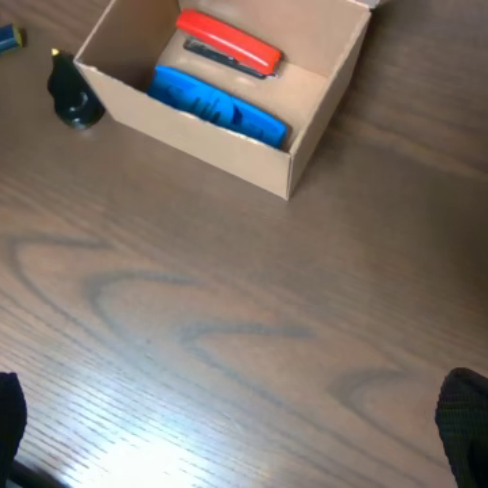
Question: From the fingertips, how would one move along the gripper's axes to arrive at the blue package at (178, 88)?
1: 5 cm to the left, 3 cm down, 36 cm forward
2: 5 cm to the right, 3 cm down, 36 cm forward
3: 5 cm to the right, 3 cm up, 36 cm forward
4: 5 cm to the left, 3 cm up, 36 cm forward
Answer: 4

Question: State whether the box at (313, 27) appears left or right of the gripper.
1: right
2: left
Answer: 1

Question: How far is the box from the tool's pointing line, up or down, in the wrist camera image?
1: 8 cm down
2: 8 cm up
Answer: 2

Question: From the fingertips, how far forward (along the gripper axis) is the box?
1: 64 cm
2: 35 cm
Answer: 2

